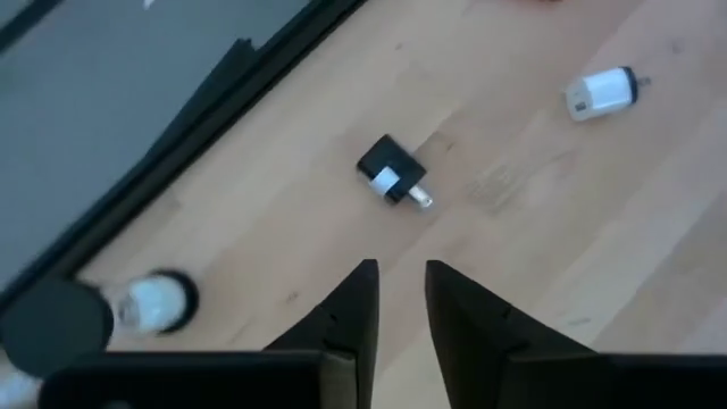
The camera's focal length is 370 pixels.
How far do the arm's fingertips sit from the black clip at pixel (391, 170), in mm?
137 mm

